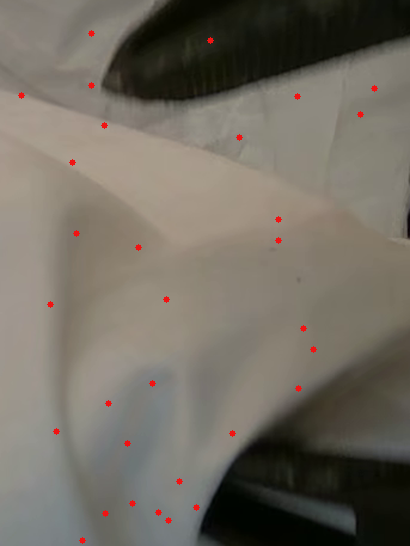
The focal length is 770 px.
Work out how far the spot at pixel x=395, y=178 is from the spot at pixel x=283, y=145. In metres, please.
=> roughly 0.063 m
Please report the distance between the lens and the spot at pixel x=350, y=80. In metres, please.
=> roughly 0.445 m
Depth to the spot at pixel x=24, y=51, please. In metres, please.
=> roughly 0.392 m
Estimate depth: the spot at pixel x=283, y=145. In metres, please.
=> roughly 0.434 m
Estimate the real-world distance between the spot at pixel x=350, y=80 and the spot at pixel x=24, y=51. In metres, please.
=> roughly 0.181 m
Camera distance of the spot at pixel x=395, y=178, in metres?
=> roughly 0.432 m
